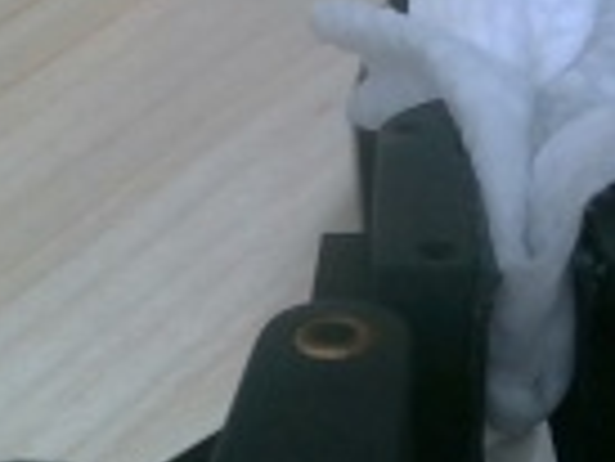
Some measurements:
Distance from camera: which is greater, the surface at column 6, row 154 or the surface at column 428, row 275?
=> Between the surface at column 6, row 154 and the surface at column 428, row 275, the greater distance from the camera belongs to the surface at column 6, row 154.
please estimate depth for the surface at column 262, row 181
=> The camera is separated from the surface at column 262, row 181 by 0.160 meters.
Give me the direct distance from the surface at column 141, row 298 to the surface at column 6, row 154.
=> Taking depth into account, the surface at column 141, row 298 and the surface at column 6, row 154 are 0.032 meters apart.
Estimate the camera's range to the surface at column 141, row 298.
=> The surface at column 141, row 298 sits 0.156 meters from the camera.
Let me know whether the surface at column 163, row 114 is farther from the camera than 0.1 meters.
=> Yep.
